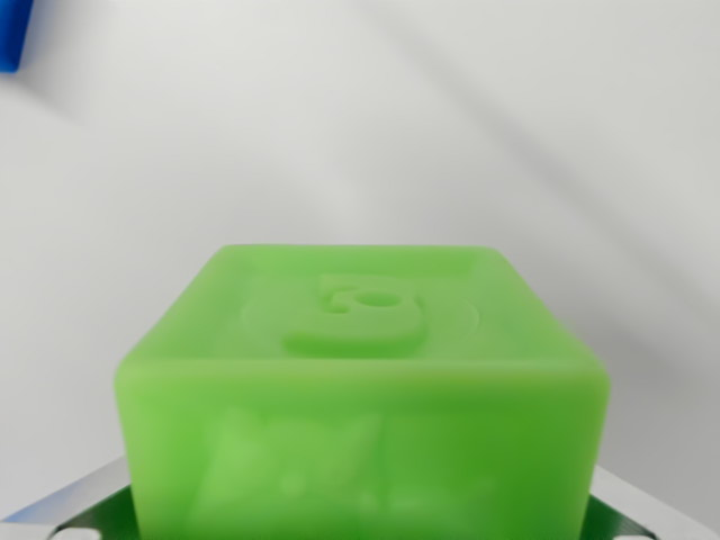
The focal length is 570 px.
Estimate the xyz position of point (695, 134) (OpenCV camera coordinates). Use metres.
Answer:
(0.144, -0.061, 0.253)

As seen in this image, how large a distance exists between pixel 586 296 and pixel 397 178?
0.11 meters

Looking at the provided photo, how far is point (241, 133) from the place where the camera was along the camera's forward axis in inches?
9.98

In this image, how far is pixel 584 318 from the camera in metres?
0.28

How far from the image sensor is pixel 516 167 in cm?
25.7

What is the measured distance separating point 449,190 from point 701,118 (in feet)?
0.37

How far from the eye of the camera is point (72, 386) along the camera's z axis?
11.32 inches

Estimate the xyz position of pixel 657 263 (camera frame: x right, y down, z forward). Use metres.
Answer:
(0.136, -0.004, 0.270)

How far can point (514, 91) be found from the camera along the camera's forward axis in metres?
0.25

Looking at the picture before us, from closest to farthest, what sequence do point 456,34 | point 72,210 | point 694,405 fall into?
1. point 456,34
2. point 72,210
3. point 694,405

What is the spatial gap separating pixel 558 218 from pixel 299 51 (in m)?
0.14

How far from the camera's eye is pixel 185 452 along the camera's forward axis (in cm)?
7.4

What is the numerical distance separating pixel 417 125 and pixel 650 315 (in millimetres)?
145

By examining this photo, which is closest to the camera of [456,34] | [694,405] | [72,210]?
[456,34]

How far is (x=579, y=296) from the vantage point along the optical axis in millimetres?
274

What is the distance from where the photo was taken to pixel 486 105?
0.25 metres

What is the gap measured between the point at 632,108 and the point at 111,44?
8.88 inches

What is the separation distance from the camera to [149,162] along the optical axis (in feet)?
0.84

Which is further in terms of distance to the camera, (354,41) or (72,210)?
(72,210)

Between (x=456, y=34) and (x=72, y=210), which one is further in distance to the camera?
(x=72, y=210)

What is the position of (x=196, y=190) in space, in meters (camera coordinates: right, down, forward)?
(-0.079, -0.037, 0.260)

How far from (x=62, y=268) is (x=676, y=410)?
310 mm
